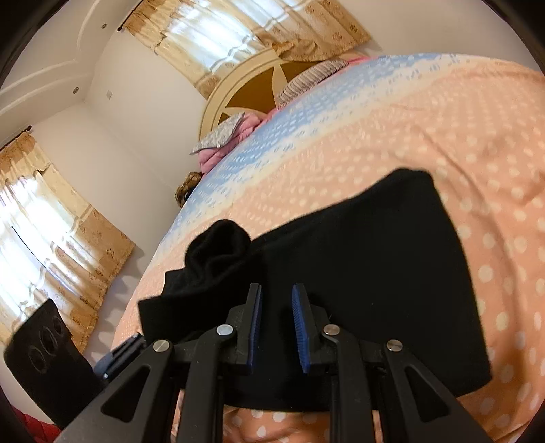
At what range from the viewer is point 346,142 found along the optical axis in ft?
0.843

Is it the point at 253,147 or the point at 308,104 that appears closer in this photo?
the point at 308,104

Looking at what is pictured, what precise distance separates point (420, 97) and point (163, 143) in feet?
7.543

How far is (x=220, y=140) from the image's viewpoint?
4.315ft

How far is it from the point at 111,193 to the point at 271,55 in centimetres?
187.0

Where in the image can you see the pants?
(375,273)

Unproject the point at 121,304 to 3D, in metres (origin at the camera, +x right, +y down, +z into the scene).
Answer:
(-1.242, 0.563, 1.292)

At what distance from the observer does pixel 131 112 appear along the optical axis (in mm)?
1582

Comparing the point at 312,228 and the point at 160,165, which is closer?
the point at 312,228

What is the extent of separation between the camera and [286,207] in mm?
237

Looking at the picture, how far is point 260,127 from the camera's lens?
46.72 inches

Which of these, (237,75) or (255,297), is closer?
(255,297)

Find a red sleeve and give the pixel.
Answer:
(31, 426)

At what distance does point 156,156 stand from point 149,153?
103 millimetres

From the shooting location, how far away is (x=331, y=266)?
0.111 meters

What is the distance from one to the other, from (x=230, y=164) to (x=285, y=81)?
104.0cm

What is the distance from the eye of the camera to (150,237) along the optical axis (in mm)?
1748

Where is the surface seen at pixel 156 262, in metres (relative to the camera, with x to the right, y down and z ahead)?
(-0.495, 0.112, 0.766)

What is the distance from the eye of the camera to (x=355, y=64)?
874 millimetres
